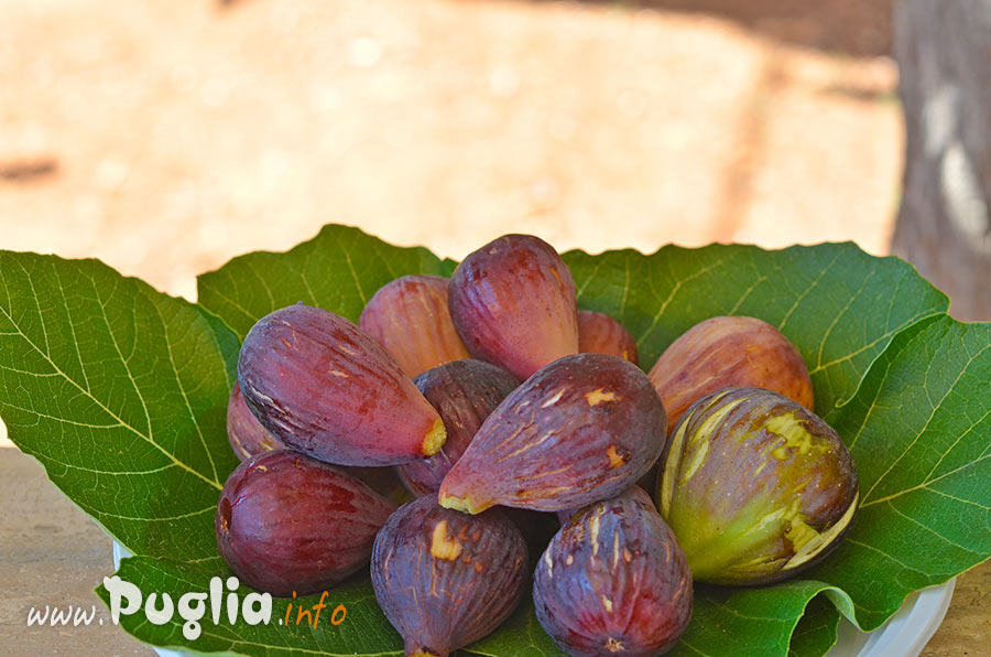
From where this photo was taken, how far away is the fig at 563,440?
0.425 metres
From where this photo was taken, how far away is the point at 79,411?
0.481 metres
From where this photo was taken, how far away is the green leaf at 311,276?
0.557 metres
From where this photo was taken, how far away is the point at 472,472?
0.429 metres
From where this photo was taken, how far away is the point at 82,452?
0.474 metres
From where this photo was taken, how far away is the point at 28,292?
0.482 metres
